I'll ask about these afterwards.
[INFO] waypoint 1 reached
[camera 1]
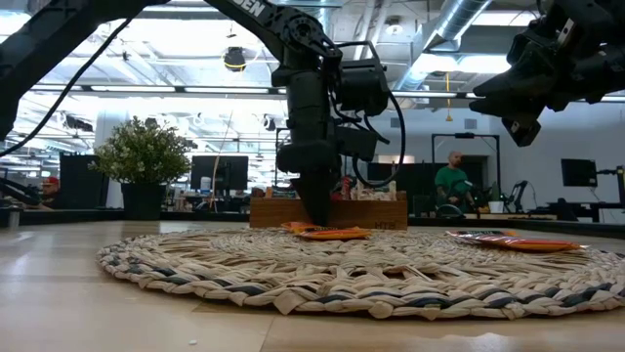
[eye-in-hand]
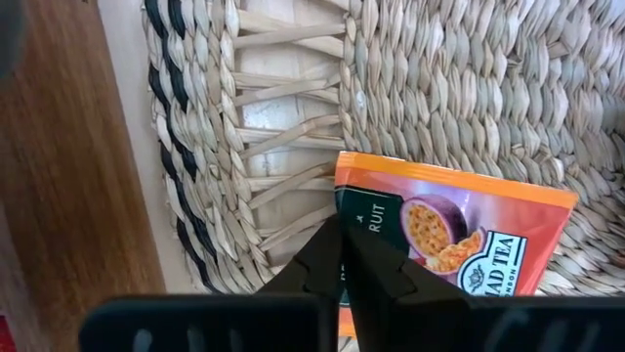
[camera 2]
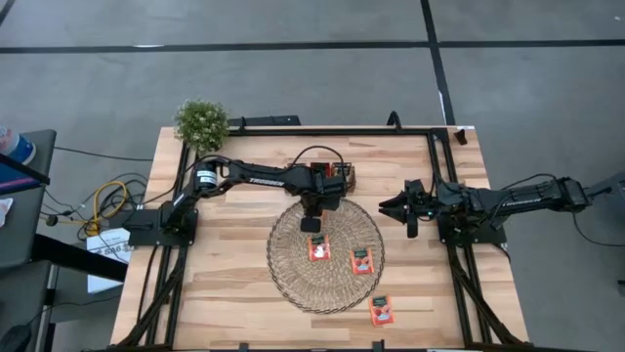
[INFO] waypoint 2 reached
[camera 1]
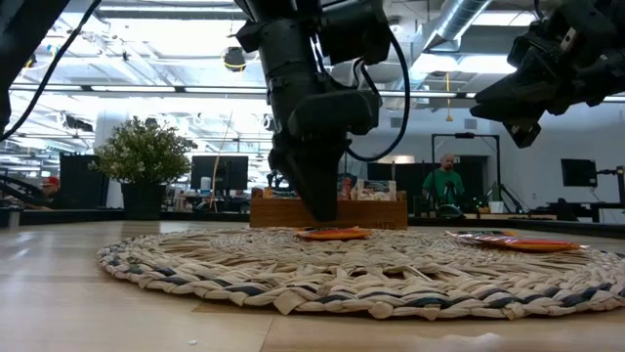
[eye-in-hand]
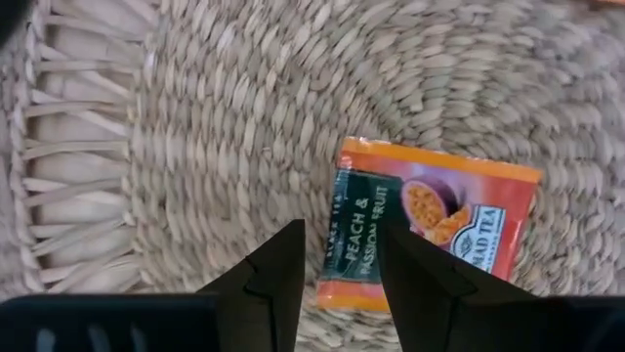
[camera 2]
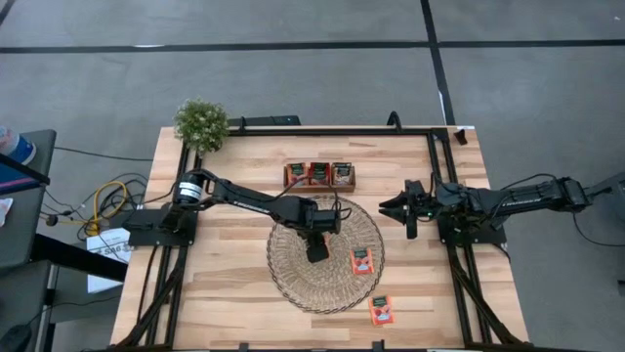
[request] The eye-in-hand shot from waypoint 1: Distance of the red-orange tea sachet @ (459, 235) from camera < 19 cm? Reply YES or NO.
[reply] YES.
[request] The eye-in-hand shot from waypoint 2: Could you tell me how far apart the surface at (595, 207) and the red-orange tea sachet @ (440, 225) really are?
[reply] Around 7 cm.
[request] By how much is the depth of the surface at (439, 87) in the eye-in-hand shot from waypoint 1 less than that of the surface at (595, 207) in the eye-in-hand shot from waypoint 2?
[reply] 3 cm.
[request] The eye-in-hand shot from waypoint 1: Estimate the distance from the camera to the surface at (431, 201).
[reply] Around 10 cm.
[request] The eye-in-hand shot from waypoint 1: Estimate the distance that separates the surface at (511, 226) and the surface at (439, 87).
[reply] Around 5 cm.
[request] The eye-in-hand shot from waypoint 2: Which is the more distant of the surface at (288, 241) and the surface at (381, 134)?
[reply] The surface at (381, 134).
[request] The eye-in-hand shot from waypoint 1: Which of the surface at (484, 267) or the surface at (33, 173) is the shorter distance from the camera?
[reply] The surface at (33, 173).
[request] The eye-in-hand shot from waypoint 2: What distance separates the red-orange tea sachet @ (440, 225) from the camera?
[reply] Around 12 cm.
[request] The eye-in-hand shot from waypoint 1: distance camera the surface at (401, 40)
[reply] Around 9 cm.
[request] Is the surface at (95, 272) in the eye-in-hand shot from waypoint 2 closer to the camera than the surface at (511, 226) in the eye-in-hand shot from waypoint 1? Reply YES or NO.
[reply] NO.
